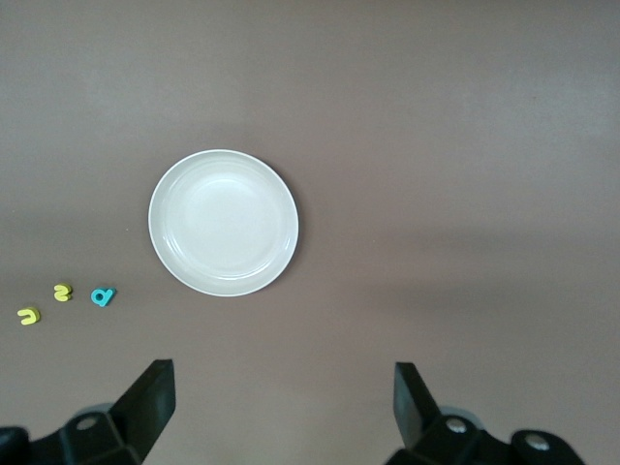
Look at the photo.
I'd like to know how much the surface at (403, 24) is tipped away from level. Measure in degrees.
0°
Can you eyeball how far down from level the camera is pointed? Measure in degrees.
77°
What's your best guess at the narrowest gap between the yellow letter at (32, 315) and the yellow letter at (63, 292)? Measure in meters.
0.040 m
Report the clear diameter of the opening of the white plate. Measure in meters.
0.187 m
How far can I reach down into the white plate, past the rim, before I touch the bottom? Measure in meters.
0.019 m
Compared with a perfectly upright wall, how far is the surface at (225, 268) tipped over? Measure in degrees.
87°
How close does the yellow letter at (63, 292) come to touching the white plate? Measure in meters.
0.149 m
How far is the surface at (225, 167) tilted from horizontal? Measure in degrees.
22°
